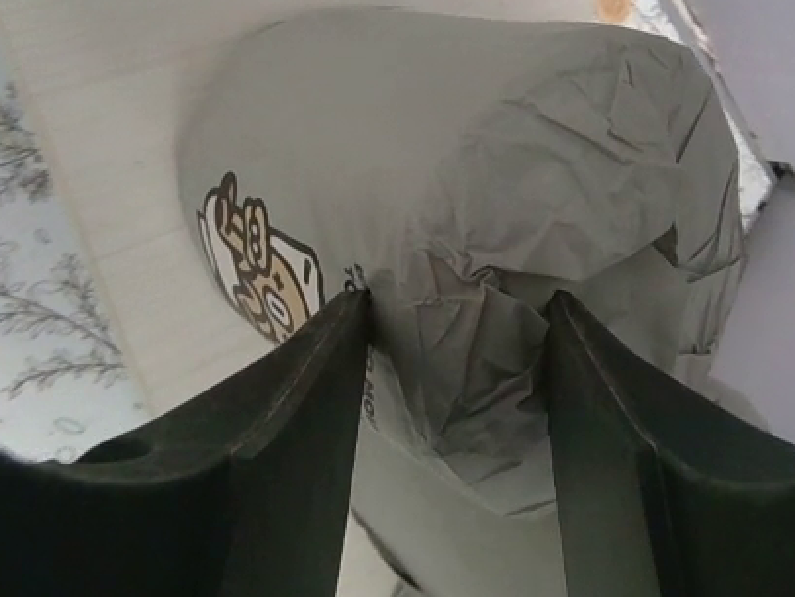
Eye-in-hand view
How far is the grey paper towel at (x=461, y=139) beyond where the jaws currently end, along the gripper axis?
=> 1.3 cm
If the jaws kept going straight ahead, would they pass within 5.1 cm of the grey paper towel at (x=461, y=139)? True or false?
=> True
